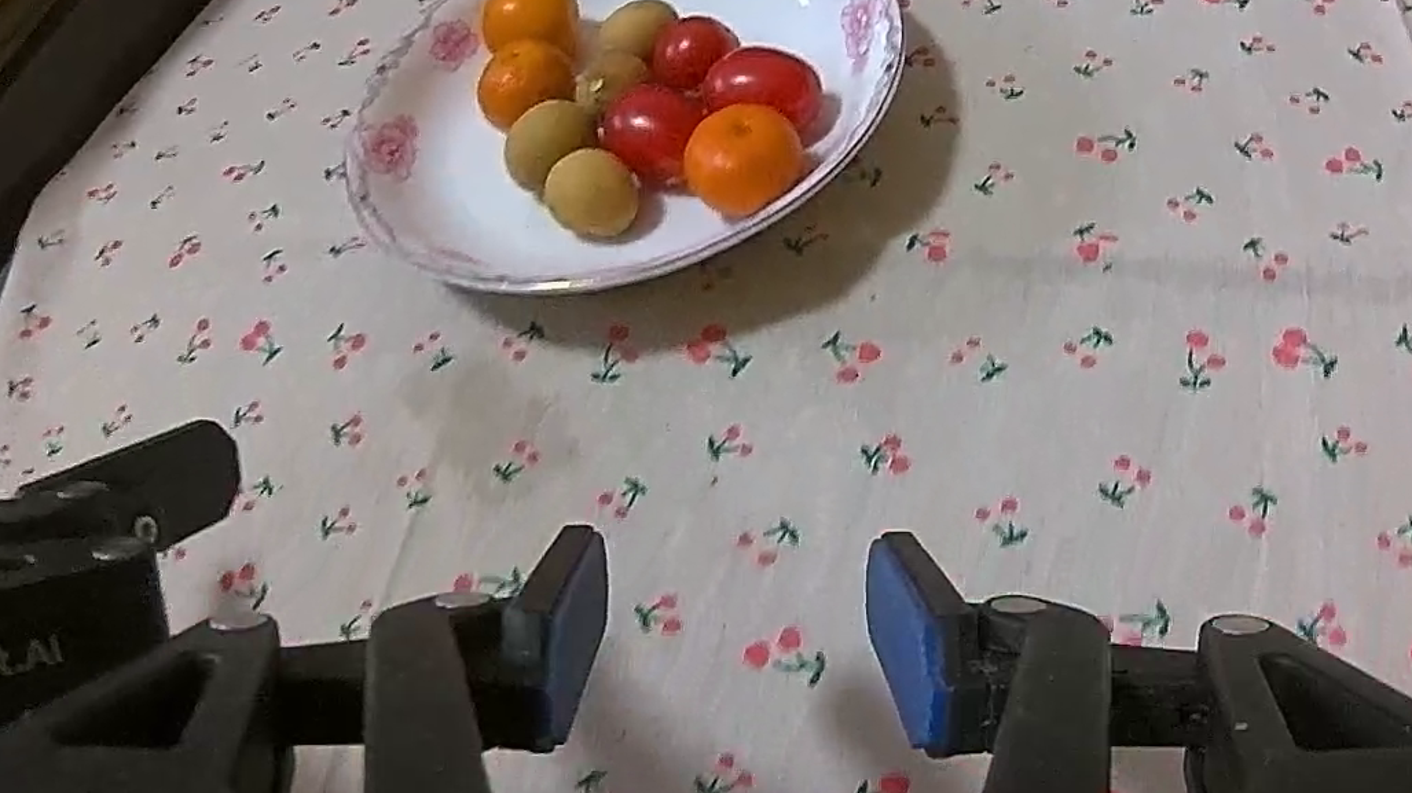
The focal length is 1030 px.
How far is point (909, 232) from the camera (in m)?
0.296
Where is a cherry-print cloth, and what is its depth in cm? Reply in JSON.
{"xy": [1192, 294], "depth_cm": 26.3}
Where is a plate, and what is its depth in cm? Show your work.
Pixel: (436, 195)
Edge pixels: (351, 197), (897, 1)
Size in pixels = sqrt((897 - 351)**2 + (197 - 1)**2) = 580 px
True size ~ 18.3 cm
Distance from the camera = focal length * true size / size in pixels = 1030 * 18.3 / 580 = 32.5 cm
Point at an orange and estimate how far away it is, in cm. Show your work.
Pixel: (741, 151)
Edge pixels: (701, 198), (783, 116)
Size in pixels = sqrt((783 - 701)**2 + (198 - 116)**2) = 116 px
True size ~ 3.3 cm
Distance from the camera = focal length * true size / size in pixels = 1030 * 3.3 / 116 = 29.3 cm
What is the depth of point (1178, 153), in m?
0.292
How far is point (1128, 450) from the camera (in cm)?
24.3
